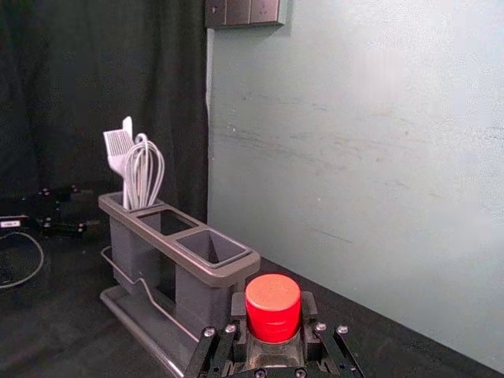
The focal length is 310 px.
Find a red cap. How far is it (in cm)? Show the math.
Location: (272, 305)
Edge pixels: (246, 308), (301, 308)
Apparent size = 301 − 246 = 55 px
Actual size ≈ 2.4 cm
Distance = focal length × actual size ÷ apparent size = 310 × 2.4 ÷ 55 = 13.5 cm
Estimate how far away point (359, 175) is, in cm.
75.4
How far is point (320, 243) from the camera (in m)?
0.86
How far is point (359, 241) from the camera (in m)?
0.79
